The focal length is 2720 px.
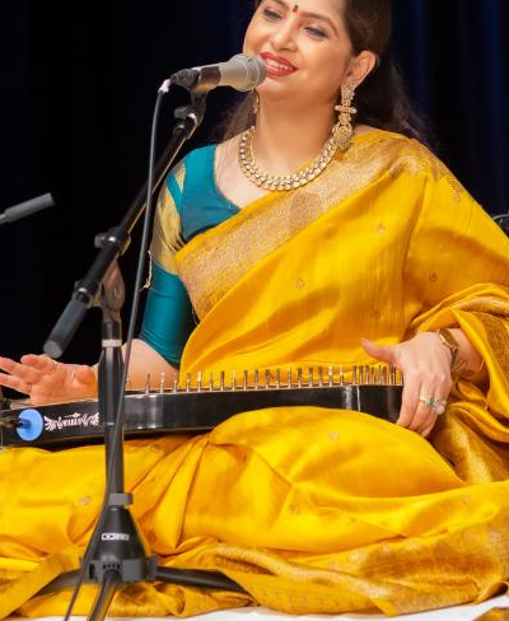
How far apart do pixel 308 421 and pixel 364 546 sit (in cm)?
30

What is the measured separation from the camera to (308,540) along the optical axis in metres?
4.26

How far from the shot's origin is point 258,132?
5.63 meters

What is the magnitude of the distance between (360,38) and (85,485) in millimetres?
1463

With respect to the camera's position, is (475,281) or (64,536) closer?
(64,536)

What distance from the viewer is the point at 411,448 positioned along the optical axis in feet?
14.7

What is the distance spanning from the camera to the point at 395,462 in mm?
4444

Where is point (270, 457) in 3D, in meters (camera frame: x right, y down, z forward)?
(0.03, 0.24, 4.37)

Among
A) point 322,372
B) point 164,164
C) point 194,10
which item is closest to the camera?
point 164,164

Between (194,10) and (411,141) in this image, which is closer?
(411,141)

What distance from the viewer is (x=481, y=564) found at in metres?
4.29

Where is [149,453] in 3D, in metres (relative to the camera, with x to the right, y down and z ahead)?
(-0.18, 0.25, 4.66)

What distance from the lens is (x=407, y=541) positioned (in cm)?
422

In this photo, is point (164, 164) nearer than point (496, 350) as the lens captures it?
Yes

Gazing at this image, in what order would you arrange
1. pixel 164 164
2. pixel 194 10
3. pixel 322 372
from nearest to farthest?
pixel 164 164, pixel 322 372, pixel 194 10

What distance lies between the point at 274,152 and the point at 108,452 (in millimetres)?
1725

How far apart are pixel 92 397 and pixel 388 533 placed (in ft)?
2.23

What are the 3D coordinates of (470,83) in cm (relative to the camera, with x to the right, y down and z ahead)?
(71, -75, 894)

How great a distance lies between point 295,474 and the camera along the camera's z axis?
434 cm

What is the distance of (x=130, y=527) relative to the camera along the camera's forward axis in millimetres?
3951

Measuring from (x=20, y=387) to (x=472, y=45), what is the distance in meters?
4.55

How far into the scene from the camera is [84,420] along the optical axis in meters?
4.53

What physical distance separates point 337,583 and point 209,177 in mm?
1668
